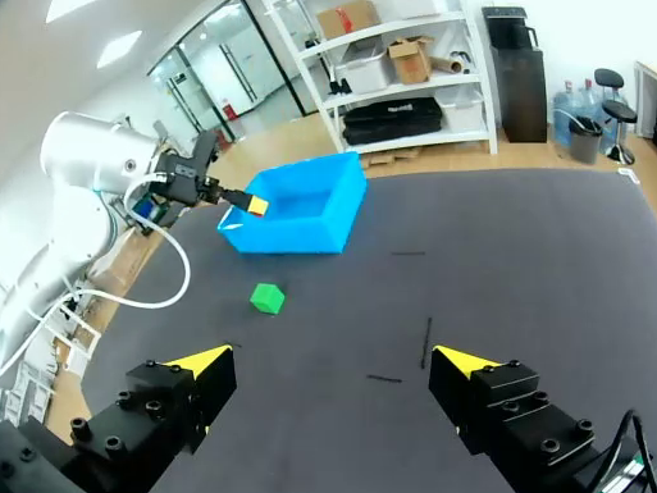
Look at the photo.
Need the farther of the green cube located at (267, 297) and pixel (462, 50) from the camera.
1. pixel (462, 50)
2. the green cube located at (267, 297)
1.
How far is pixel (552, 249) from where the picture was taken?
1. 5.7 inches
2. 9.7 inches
2.
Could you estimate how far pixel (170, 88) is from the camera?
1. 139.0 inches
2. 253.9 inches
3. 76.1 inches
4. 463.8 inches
1.
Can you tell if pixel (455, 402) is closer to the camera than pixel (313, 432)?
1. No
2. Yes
2.
